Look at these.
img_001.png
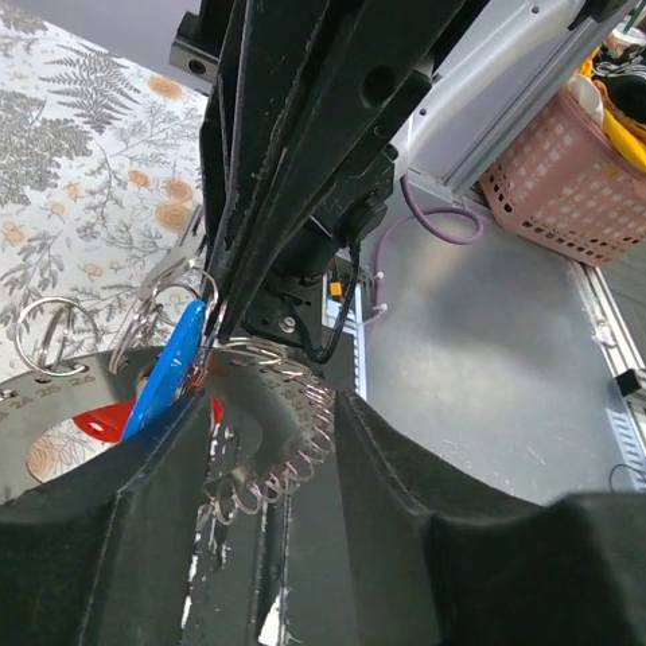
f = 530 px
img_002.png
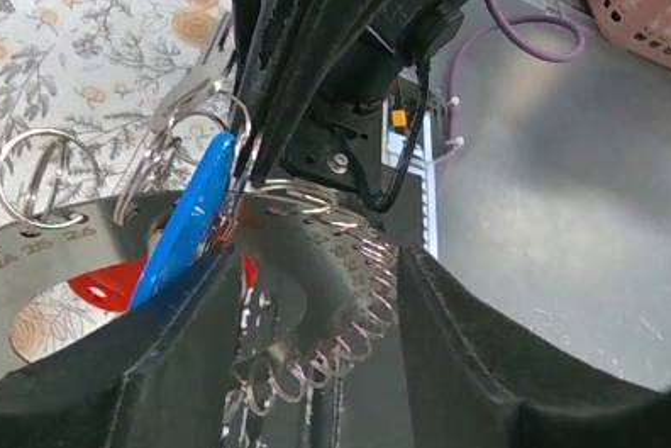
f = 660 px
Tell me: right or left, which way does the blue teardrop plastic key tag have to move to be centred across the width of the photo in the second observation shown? right
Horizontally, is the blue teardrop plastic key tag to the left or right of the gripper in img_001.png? left
